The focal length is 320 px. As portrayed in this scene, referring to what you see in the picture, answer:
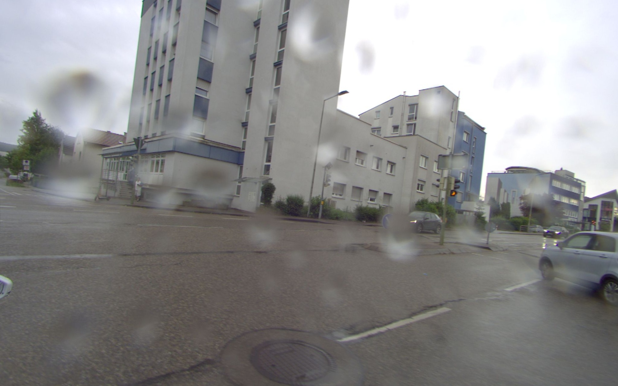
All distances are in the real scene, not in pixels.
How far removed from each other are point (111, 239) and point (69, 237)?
0.80 meters

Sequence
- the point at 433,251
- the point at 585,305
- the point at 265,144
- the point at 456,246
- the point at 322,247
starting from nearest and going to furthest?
1. the point at 585,305
2. the point at 322,247
3. the point at 433,251
4. the point at 456,246
5. the point at 265,144

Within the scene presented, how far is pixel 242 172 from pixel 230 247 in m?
19.4

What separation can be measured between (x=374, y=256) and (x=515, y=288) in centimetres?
365

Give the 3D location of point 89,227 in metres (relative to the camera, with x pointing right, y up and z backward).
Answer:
(-5.93, -0.68, -8.53)

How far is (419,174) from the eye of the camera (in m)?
35.9

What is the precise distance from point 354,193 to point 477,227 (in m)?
19.7

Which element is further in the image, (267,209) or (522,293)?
(267,209)

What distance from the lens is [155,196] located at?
25984 millimetres

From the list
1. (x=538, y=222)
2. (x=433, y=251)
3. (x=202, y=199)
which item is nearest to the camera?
(x=433, y=251)

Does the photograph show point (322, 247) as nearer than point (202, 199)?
Yes

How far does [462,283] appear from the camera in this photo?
24.3 ft

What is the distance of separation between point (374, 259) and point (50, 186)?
186ft

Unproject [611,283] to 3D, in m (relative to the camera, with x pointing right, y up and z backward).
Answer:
(6.75, -1.77, -7.12)

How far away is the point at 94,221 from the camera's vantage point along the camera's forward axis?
991cm

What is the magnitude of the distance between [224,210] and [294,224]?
614cm

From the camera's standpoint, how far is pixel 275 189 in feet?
71.7

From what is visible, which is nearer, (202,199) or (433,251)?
(433,251)

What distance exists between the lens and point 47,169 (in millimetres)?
64018

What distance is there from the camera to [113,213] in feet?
41.0

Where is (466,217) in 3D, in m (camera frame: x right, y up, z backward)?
(18.75, -1.90, -38.12)

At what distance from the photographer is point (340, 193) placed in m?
29.0

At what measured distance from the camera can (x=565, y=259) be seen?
855 cm
